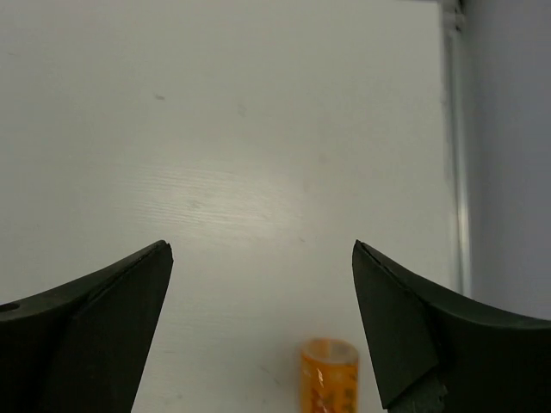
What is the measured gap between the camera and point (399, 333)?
0.09 m

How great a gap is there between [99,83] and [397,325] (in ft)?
1.56

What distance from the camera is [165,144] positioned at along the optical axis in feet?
1.41

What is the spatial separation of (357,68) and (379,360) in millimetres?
422

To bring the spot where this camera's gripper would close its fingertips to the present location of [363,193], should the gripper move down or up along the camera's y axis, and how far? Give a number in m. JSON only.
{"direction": "up", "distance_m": 0.040}

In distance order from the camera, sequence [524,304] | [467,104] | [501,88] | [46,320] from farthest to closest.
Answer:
[467,104] > [501,88] > [524,304] > [46,320]

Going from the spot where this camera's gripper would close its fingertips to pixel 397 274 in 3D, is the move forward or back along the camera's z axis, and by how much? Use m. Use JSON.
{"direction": "back", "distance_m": 0.044}

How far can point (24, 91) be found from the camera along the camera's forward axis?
0.43 meters

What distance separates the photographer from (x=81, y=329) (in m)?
0.08

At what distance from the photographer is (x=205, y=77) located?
441 millimetres

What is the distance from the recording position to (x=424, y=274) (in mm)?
419

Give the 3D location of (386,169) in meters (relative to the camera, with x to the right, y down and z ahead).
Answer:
(0.143, -0.054, 0.434)

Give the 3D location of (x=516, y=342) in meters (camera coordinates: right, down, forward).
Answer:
(0.035, 0.019, 0.049)

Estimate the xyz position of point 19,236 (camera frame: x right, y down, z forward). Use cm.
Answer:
(-31.5, 3.0, 41.0)

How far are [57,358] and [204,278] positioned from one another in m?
0.34

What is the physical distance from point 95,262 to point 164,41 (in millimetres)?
300

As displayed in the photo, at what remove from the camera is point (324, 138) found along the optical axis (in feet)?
1.43

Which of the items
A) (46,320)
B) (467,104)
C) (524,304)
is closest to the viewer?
(46,320)

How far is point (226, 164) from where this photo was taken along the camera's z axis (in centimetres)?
42.8

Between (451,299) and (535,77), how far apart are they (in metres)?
0.37

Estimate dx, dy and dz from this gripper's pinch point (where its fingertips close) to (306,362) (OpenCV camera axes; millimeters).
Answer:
(38, 138, 194)

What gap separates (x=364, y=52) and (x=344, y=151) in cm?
14.1

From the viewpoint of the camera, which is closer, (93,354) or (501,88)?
(93,354)

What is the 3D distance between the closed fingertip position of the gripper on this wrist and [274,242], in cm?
26.9

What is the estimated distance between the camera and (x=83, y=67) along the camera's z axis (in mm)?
437

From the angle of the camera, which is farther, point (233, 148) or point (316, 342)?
point (233, 148)
